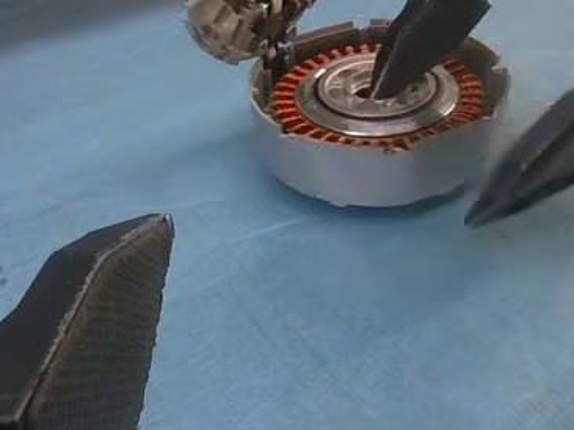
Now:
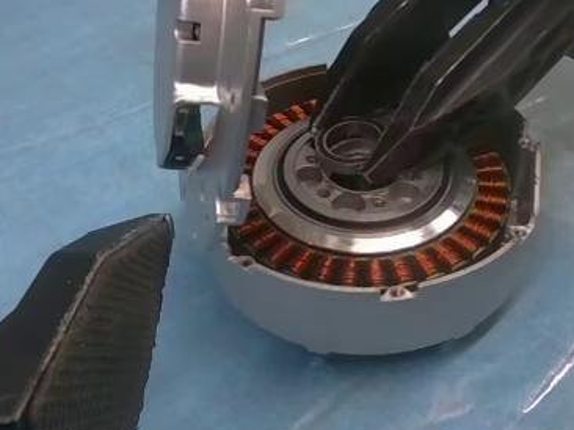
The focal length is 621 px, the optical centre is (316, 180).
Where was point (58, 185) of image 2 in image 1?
[304, 285]
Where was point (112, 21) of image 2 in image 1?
hidden
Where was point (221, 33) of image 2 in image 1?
moved
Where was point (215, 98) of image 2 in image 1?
moved
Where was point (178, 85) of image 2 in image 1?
moved
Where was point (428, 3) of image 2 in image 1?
moved
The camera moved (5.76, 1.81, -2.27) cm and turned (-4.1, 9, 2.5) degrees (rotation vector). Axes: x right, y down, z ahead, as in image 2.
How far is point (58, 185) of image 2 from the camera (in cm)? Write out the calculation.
In image 1: (304, 285)
Lens distortion: small
Corrected for the turn = (304, 285) rotated by (4.1, -9, -2.5) degrees = (210, 243)
Shift in x = 210 − 58 = 152 px
Pixels from centre = 210 − 316 = -106 px
Depth = (focal length × move right − pixels from centre × move ahead) / shift = (621 × 5.76 − (-106) × (-2.27)) / 152 = (3576.96 − 240.62) / 152 = 3336.34 / 152 = 21.9 cm
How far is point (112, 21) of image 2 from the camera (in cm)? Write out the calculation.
In image 1: hidden, so can't triangulate
Depth by eye ≈ 31.4 cm
